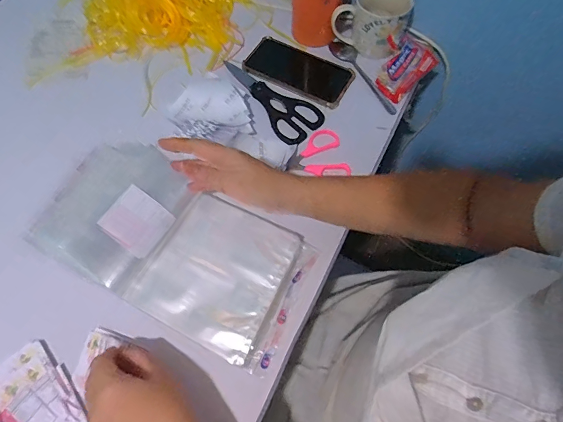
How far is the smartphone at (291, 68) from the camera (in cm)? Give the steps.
Opposite edges: (252, 51), (345, 91)
Physical size across the view: about 16.0 cm
Apparent size = sqrt((345 - 252)^2 + (91 - 51)^2) = 101 px
Focal length: about 390 px
Distance from the camera = focal length * physical size / apparent size = 390 * 16.0 / 101 = 61.8 cm
